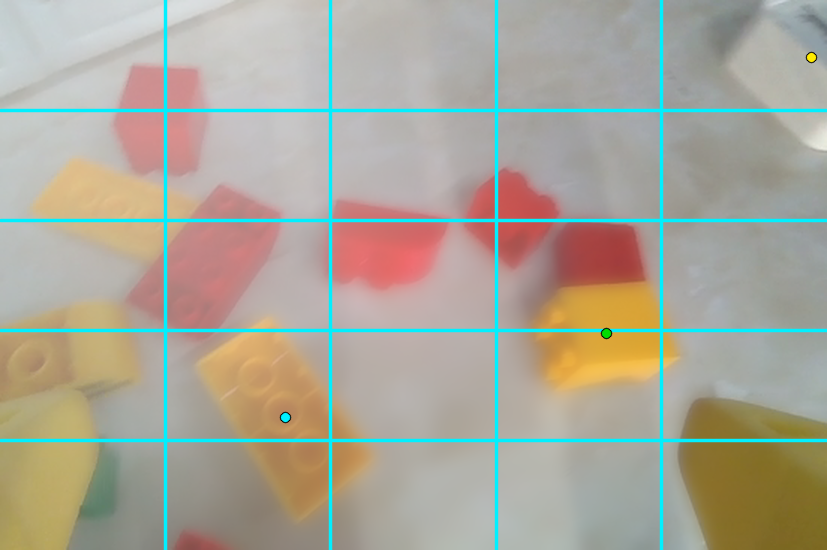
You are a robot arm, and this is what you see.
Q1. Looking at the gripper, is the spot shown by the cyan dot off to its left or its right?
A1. left

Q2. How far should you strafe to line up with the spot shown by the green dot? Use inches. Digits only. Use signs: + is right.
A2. 3.2

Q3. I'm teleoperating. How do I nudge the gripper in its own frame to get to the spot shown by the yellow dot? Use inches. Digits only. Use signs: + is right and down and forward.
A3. (8.7, -0.4, 9.5)

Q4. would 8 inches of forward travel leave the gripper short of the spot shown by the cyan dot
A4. No

